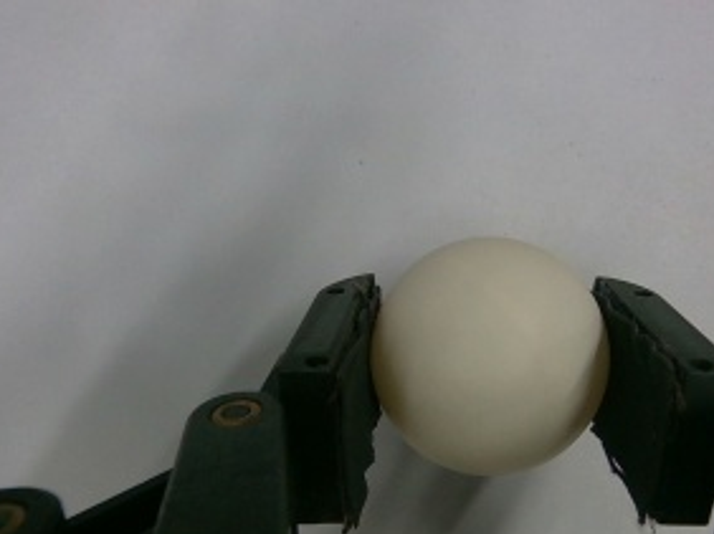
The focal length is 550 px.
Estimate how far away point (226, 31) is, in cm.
13.4
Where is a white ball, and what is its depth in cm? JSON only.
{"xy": [489, 340], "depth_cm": 7.1}
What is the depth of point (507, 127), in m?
0.14
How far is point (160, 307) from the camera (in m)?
0.12
